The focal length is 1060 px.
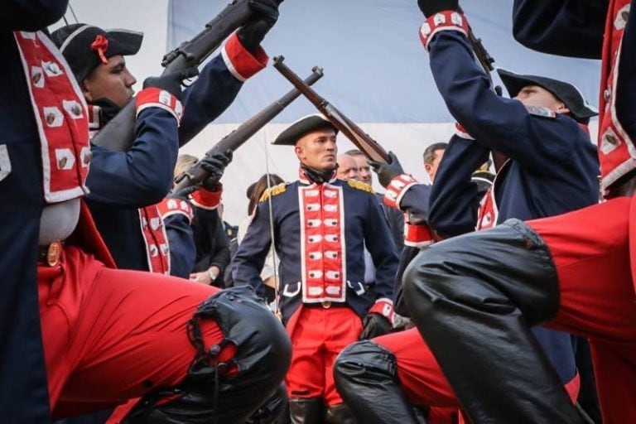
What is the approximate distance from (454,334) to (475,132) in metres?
1.56

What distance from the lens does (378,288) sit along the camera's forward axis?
714 cm

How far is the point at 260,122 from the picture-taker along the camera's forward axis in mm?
6863

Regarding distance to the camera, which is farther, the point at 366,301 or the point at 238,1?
the point at 366,301

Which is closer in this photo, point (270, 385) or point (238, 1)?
point (270, 385)

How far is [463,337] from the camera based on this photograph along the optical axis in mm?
2453

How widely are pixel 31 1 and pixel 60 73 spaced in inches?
14.2

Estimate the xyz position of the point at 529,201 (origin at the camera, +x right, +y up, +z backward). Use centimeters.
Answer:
(80, 4, -398)

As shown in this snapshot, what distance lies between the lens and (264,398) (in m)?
3.04

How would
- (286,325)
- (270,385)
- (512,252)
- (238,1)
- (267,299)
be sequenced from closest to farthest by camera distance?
1. (512,252)
2. (270,385)
3. (238,1)
4. (286,325)
5. (267,299)

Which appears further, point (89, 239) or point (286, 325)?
point (286, 325)

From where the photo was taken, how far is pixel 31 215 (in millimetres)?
2637

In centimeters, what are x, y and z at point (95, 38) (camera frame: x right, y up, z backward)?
(-87, 68, -414)

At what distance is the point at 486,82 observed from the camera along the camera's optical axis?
3.91 meters

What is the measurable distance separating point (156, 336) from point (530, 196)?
171 cm

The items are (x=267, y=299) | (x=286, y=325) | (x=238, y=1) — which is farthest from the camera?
(x=267, y=299)

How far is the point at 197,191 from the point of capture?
5.68 metres

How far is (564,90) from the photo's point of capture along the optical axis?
440 centimetres

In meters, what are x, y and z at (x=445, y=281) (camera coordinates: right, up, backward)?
(0.30, -0.16, -2.48)

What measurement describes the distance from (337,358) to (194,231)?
8.89 feet

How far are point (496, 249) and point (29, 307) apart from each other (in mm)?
1144

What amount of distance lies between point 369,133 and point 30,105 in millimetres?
9875

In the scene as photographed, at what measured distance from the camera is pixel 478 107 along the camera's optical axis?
3.83 m
